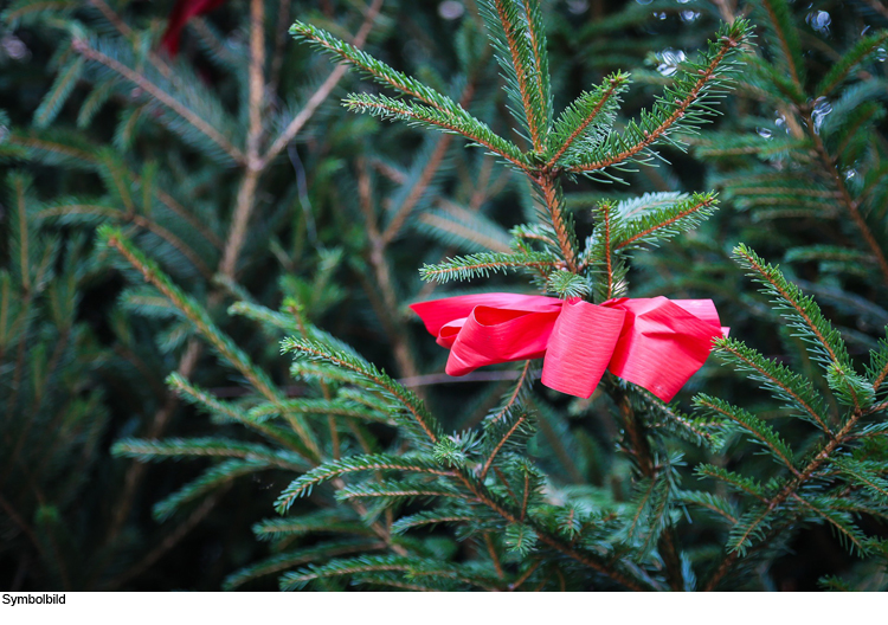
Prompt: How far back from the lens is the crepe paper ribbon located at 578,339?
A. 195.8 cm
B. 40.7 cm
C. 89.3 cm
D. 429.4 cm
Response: B

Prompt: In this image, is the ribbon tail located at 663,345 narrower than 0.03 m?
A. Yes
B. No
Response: B

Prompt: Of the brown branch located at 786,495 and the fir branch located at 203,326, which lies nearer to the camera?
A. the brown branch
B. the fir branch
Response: A

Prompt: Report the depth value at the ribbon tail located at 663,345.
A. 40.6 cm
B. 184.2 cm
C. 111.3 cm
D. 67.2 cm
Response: A

